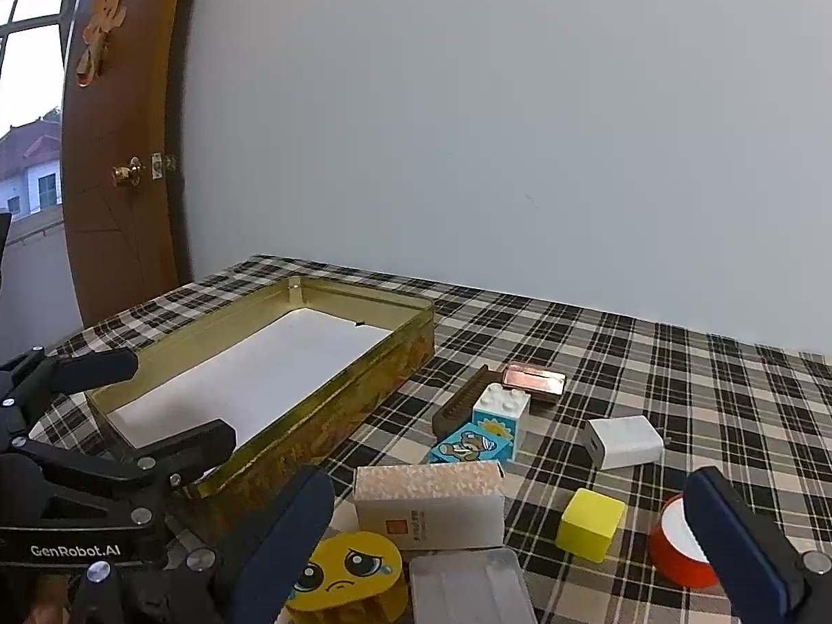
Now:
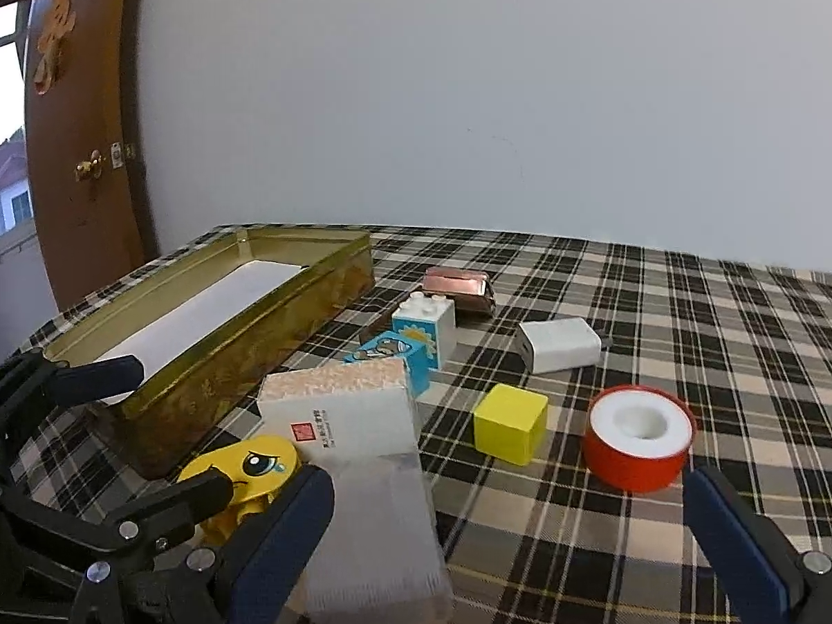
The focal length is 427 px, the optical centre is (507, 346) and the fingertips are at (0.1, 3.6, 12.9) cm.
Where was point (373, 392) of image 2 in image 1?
[473, 498]
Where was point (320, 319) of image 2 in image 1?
[386, 391]
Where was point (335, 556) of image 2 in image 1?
out of view
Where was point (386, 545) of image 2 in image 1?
out of view
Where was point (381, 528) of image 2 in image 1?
out of view
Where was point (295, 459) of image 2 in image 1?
[400, 560]
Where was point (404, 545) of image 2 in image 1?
out of view
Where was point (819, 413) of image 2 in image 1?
out of view
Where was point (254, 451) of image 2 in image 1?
[355, 549]
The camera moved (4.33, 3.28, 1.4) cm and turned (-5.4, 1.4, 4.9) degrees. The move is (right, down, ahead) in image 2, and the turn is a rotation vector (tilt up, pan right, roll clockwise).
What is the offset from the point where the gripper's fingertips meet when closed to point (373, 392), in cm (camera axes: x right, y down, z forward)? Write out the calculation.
Match in image 1: (473, 498)
Lens distortion: small
With the camera's turn undone = (473, 498) rotated by (5.4, -1.4, -4.9) degrees = (475, 457)
Disparity in x = 475 - 373 = 102 px
Pixels from centre = 475 - 507 = -32 px
Depth = (focal length * move right - pixels from centre * move ahead) / disparity = (427 * 4.33 - (-32) * 1.4) / 102 = (1848.91 - (-44.8)) / 102 = 1893.71 / 102 = 18.6 cm
Right of the camera ≈ -6.1 cm
Down from the camera ≈ 2.1 cm
Offset = (right, down, depth) - fingertips = (-6.1, 2.1, 18.6) - (0.1, 3.6, 12.9) = (-6.2, -1.5, 5.7) cm
Between the fingers? no
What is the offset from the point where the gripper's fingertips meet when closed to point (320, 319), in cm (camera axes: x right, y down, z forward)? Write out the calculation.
Match in image 1: (386, 391)
Lens distortion: too large to triangulate
Estimated depth ≈ 29.6 cm
Right of the camera ≈ -13.9 cm
Down from the camera ≈ -2.0 cm
Offset = (right, down, depth) - fingertips = (-13.9, -2.0, 29.6) - (0.1, 3.6, 12.9) = (-14.0, -5.6, 16.7) cm
Between the fingers? no
